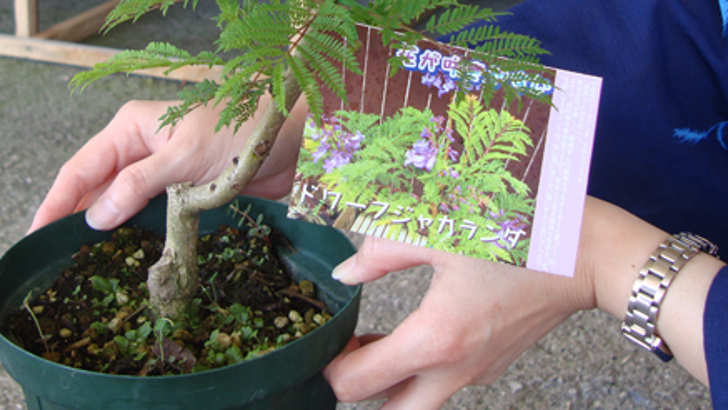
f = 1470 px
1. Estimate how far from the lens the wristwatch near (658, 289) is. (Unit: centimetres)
roughly 71.3 cm
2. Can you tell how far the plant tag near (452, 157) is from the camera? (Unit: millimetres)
roughly 686 mm
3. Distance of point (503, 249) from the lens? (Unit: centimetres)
roughly 67.9 cm
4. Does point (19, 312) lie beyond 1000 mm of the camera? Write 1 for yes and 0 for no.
0
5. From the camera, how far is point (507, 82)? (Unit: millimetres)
roughly 672 mm
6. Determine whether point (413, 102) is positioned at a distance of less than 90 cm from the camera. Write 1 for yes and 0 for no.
1
